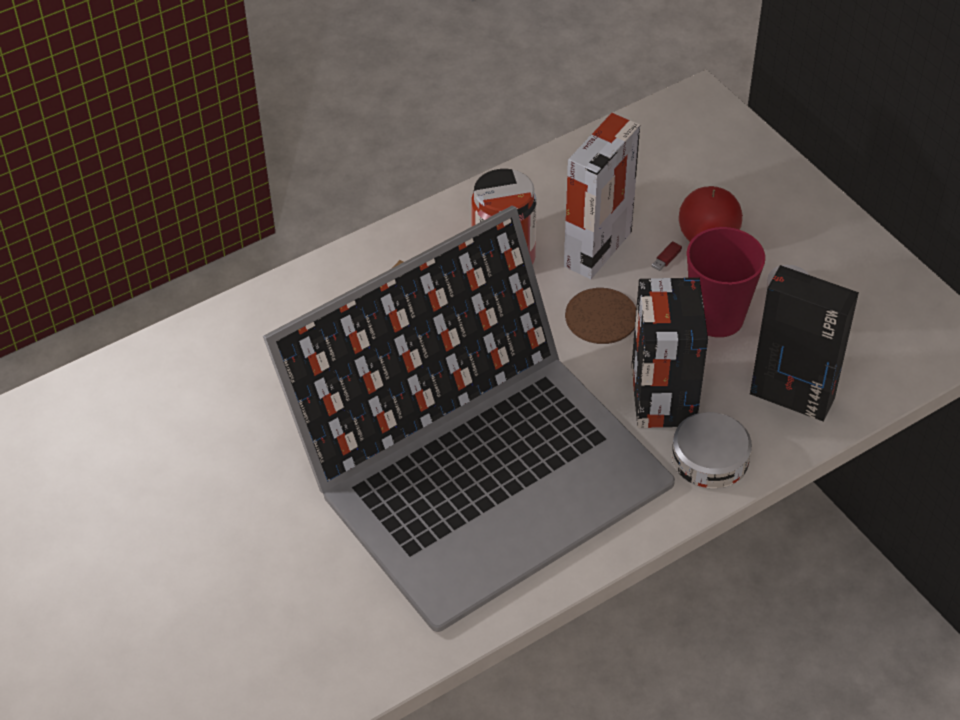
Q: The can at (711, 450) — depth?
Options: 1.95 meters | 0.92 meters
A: 1.95 meters
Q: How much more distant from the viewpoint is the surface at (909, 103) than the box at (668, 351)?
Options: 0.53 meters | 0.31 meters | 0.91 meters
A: 0.31 meters
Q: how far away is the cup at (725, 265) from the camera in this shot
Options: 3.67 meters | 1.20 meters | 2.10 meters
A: 2.10 meters
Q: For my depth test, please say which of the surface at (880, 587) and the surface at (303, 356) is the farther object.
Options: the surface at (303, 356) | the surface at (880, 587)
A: the surface at (880, 587)
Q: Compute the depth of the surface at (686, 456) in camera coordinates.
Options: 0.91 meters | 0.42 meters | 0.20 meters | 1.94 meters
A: 1.94 meters
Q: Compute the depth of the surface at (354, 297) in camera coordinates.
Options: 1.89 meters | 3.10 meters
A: 1.89 meters
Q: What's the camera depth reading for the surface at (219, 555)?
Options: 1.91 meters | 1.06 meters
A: 1.91 meters
